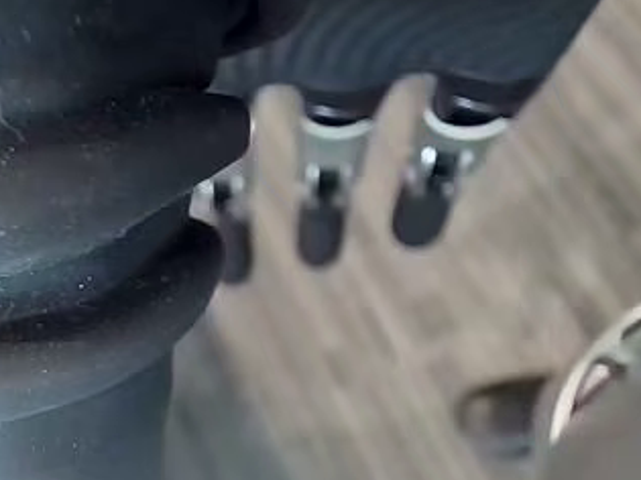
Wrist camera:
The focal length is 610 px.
Q: Estimate depth: the surface at 218,110. Round it.
A: It's about 0.07 m away.
Q: How far is the surface at 505,238 from me, looking through this camera? Round it.
A: 0.59 m or so.
Q: Looking at this photo, what's the depth of the surface at 405,356? Round it.
A: That's 0.58 m.
